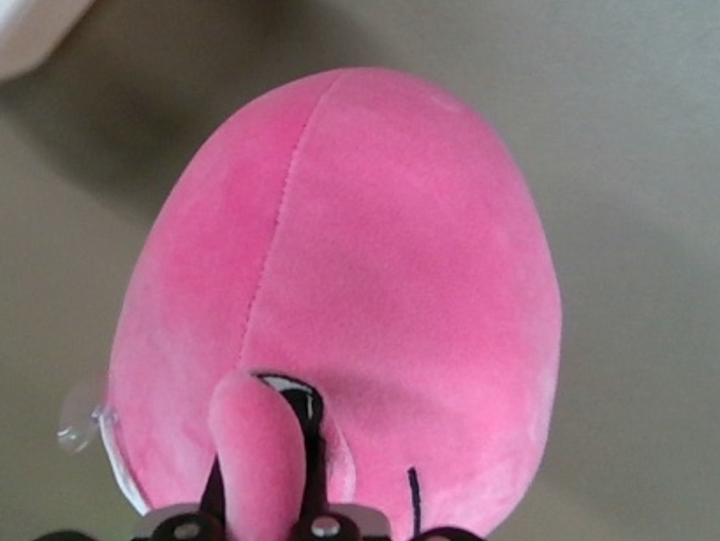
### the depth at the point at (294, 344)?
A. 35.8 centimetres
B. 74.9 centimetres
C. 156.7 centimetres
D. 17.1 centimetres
D

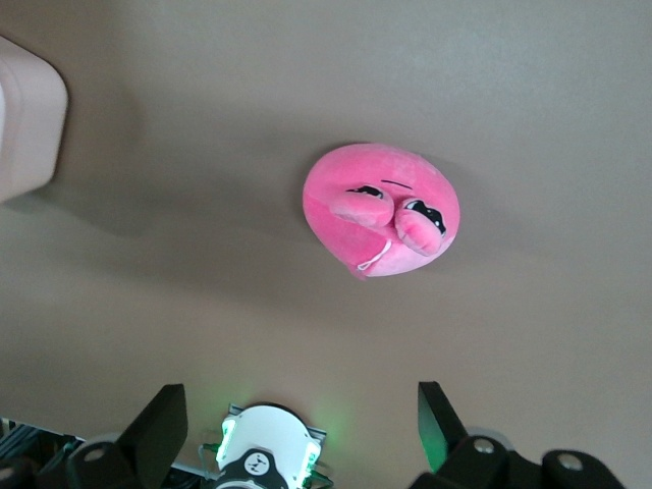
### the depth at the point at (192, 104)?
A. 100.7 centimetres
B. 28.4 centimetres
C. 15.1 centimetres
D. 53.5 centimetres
D

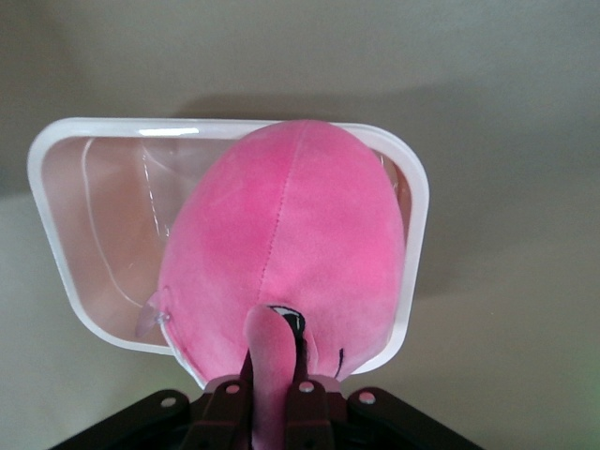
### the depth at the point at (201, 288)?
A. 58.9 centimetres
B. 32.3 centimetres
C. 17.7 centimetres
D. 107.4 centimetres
C

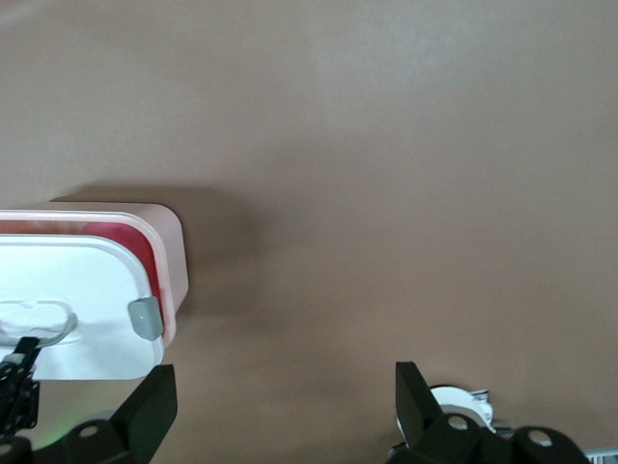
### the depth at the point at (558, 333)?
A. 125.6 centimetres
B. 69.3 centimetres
B

